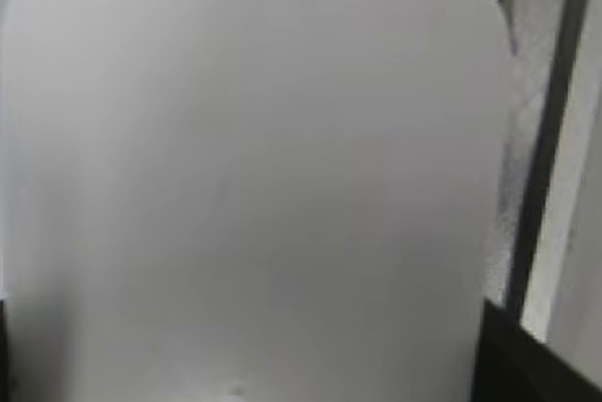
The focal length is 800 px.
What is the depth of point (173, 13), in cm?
9.4
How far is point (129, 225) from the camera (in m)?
0.100
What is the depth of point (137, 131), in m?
0.098
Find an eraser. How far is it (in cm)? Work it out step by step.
Position in the image: (246, 264)
Edges: (12, 262), (484, 262)
Span in the image = 484 - 12 = 472 px
Physical span ≈ 6.0 cm
Depth = focal length × physical span / span in the image = 800 × 6.0 / 472 = 10.2 cm
